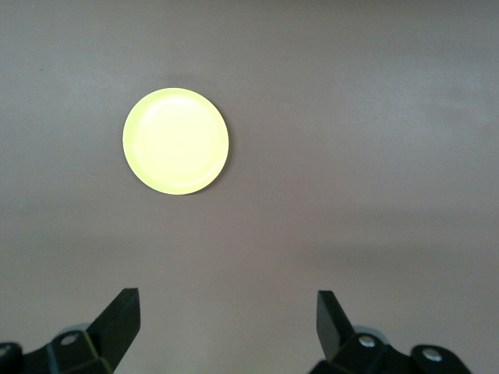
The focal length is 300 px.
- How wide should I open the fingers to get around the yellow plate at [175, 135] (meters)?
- About 0.186 m, judging by the image.
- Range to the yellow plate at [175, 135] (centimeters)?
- The camera is 53.5 cm from the yellow plate at [175, 135].
